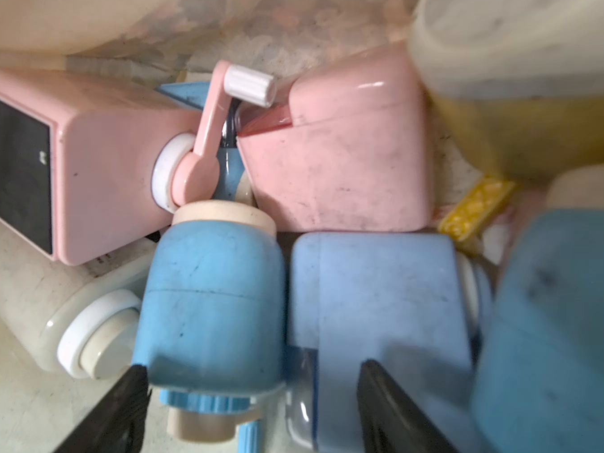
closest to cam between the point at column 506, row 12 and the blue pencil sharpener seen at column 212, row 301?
point at column 506, row 12

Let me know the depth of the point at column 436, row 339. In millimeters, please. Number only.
116

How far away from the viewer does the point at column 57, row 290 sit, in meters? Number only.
0.104

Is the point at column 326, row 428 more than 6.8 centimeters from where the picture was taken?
yep

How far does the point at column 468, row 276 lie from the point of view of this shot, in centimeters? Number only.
12.4

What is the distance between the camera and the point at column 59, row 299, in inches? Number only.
4.1

